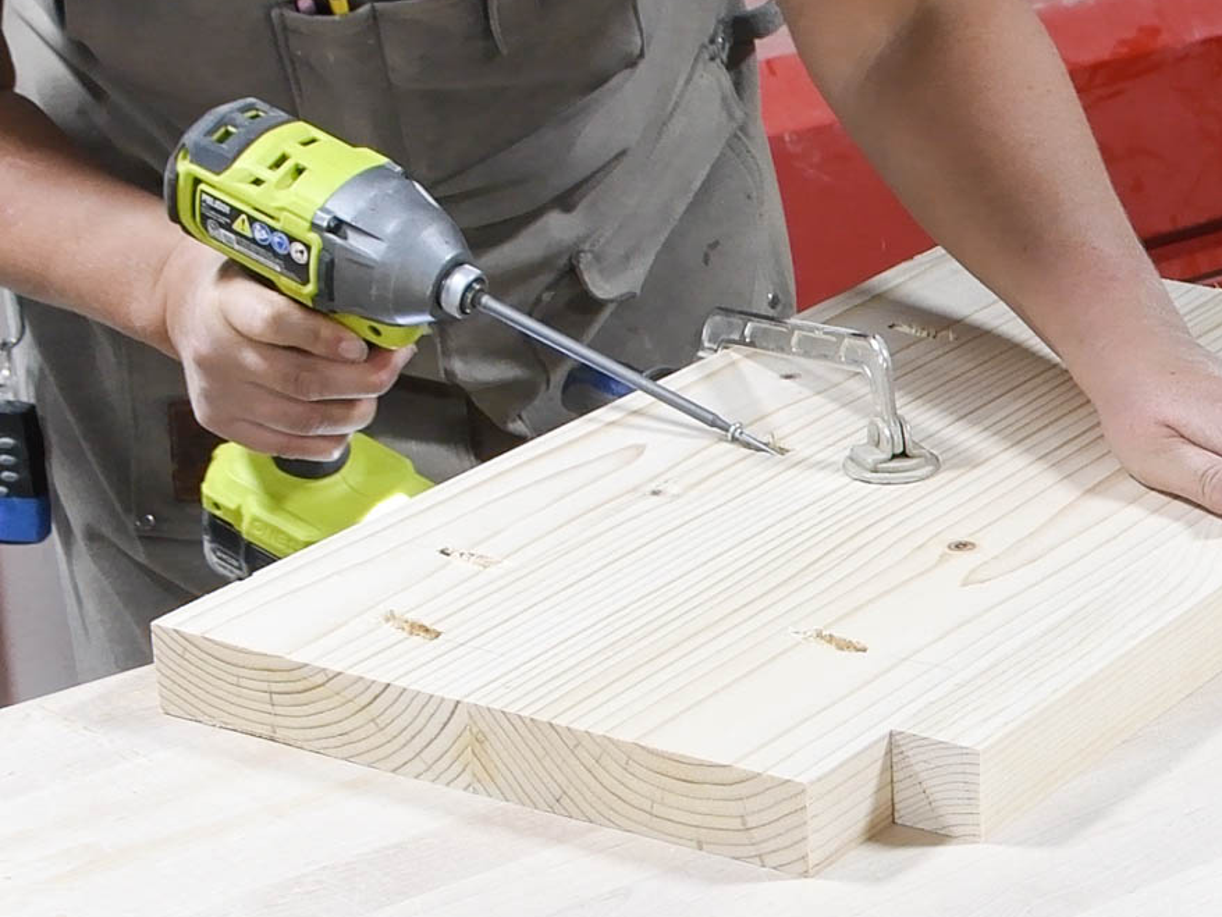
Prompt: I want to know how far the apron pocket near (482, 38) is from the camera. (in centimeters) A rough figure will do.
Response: 158cm

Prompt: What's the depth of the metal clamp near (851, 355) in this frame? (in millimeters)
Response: 1482mm

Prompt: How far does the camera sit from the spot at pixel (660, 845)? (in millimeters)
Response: 1257mm

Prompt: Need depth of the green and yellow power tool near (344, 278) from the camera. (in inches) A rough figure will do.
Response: 54in

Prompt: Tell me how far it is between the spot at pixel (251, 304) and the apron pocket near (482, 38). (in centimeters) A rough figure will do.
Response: 21cm

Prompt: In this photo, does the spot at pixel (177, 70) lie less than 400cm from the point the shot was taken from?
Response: yes

